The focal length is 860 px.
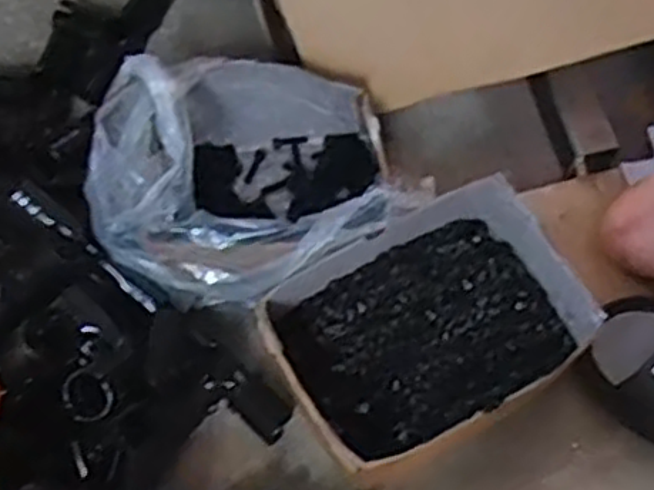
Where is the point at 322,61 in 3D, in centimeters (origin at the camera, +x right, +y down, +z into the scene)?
(-0.4, -15.1, 71.7)

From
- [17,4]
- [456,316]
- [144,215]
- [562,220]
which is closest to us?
[144,215]

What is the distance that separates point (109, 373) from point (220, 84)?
0.26m

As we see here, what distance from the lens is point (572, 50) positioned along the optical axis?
2.351 ft

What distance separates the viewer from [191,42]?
0.83 metres

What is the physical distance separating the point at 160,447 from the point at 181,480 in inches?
1.62

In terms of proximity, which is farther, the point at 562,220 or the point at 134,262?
the point at 562,220

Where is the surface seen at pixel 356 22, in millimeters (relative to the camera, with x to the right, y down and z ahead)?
(24, -182, 710)

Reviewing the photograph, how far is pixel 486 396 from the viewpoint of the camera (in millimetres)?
620

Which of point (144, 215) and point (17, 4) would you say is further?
point (17, 4)

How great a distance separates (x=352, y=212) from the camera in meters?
0.61

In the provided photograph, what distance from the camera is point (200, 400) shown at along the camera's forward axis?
628 mm

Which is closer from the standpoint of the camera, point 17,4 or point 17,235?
point 17,235

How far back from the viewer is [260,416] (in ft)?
2.11

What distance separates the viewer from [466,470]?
0.64 meters

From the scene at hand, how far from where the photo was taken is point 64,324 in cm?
59.5

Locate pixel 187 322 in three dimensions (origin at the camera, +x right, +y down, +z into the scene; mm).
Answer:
(-107, 60, 660)

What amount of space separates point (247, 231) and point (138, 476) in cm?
18.8

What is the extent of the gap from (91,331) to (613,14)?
1.559ft

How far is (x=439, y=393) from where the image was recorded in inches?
24.51

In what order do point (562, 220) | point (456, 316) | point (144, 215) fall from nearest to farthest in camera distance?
point (144, 215)
point (456, 316)
point (562, 220)

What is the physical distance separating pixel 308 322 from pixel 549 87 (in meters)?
0.30

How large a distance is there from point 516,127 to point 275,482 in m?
0.38
